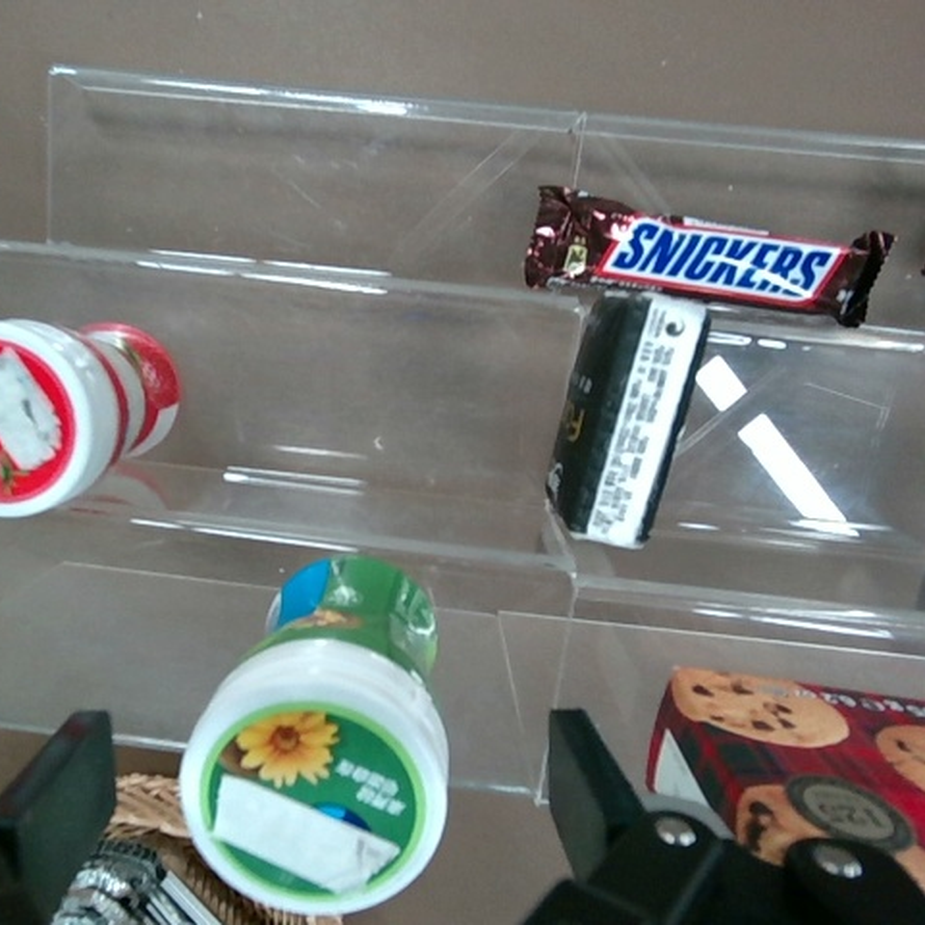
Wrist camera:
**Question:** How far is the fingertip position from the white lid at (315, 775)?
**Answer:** 1.3 cm

